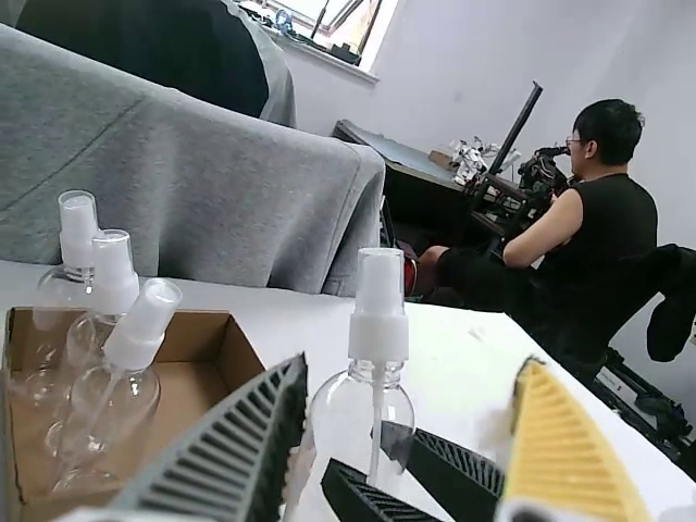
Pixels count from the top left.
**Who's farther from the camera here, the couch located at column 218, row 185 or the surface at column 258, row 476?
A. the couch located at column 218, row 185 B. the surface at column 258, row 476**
A

